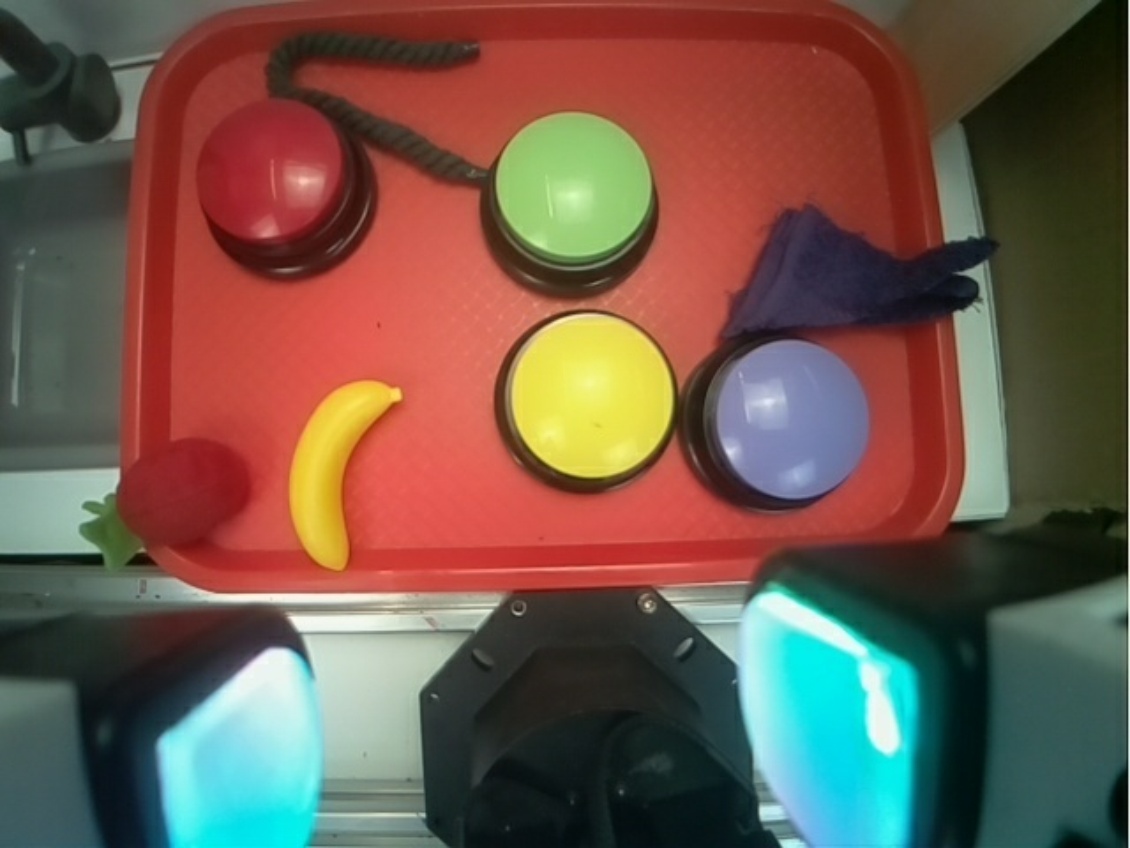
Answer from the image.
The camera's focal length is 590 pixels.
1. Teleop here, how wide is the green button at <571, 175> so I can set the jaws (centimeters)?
6.9 cm.
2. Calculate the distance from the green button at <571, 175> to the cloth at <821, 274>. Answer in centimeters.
12.7 cm.
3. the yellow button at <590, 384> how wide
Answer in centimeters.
7.2 cm.
